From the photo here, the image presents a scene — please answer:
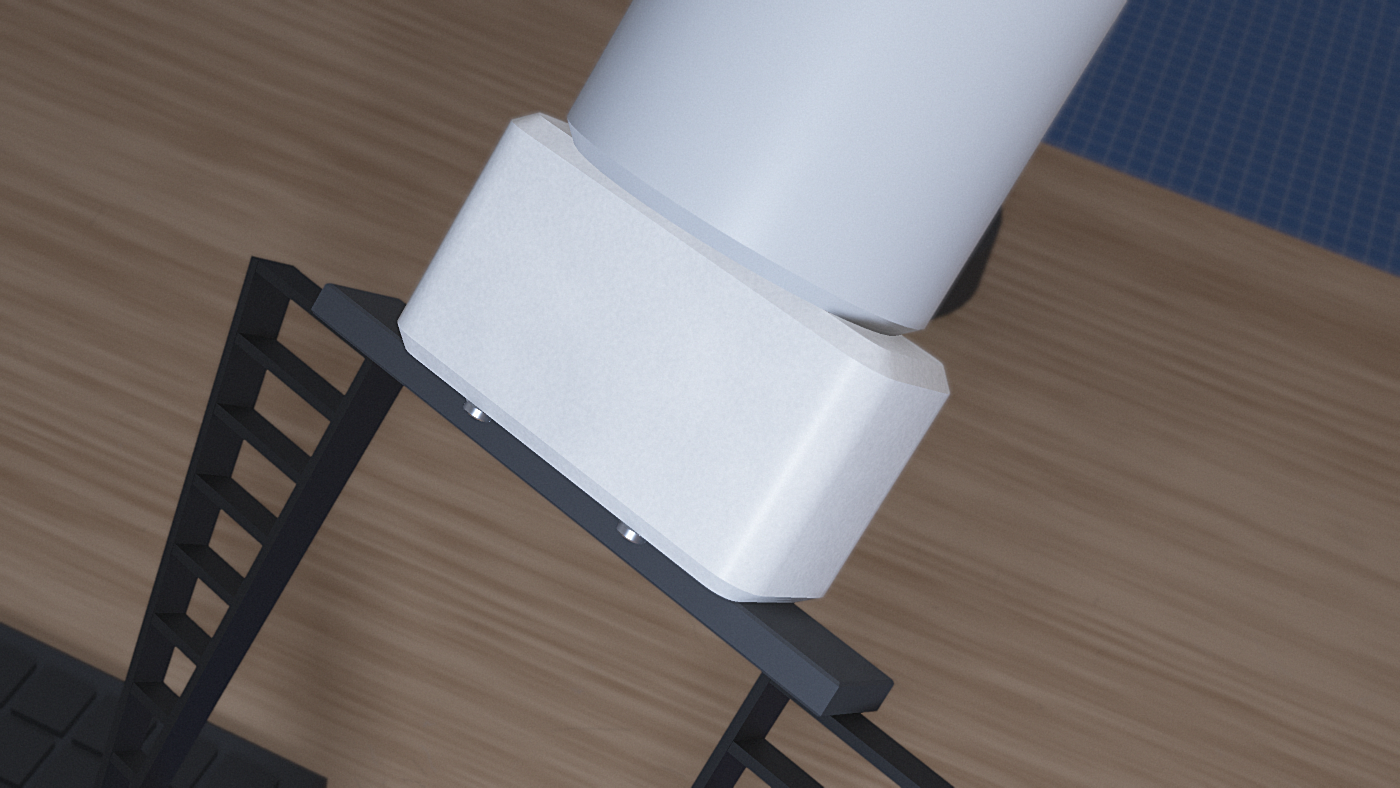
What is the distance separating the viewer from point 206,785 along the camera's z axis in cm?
57.1

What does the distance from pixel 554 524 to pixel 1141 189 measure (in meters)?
0.308

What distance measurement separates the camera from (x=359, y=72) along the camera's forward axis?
81.8 cm

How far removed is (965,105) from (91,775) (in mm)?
360

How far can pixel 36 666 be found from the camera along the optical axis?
59.0 centimetres

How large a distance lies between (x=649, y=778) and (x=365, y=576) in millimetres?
108

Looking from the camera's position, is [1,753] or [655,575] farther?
[1,753]

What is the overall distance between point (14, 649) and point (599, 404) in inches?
13.01

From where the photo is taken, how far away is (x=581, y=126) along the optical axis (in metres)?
0.315

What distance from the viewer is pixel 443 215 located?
77.0 cm

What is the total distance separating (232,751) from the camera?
583 millimetres

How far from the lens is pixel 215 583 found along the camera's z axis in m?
0.369

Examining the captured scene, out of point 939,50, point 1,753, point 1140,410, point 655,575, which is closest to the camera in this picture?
point 939,50

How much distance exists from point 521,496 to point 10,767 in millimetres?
184

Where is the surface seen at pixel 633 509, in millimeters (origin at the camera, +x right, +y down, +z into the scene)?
(-10, 17, 317)

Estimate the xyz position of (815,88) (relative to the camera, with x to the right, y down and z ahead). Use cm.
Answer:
(1.6, -4.2, 29.6)

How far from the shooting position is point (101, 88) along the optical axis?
30.90 inches

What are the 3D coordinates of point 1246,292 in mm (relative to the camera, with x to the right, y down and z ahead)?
(208, -39, 821)

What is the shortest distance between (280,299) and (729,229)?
11.0 cm

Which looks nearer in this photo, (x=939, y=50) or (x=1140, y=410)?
(x=939, y=50)

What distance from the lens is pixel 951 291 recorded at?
2.510 ft

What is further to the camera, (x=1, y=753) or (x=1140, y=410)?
(x=1140, y=410)

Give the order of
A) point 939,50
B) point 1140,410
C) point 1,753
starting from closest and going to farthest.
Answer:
point 939,50, point 1,753, point 1140,410
